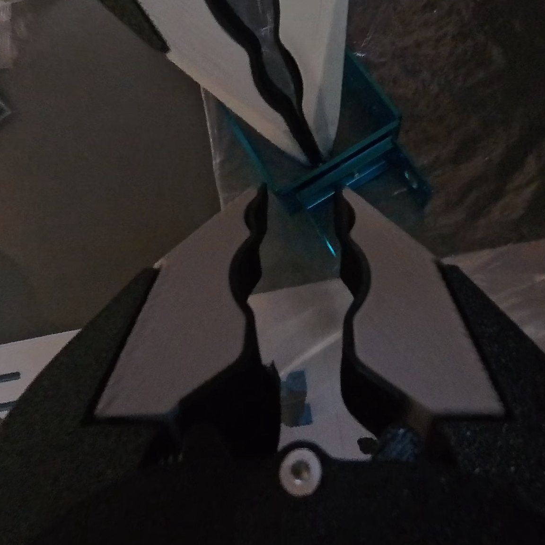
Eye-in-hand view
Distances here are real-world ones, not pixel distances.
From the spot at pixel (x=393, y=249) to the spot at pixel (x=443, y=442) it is 4.8 centimeters.
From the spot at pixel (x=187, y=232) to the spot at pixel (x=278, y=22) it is 9.5 centimeters.
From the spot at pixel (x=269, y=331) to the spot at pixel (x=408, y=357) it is 8.9 centimeters.
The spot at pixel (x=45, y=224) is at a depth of 18.8 centimeters.
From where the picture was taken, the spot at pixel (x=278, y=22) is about 10.5 centimeters away.
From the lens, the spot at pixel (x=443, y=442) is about 6.4 centimeters away.
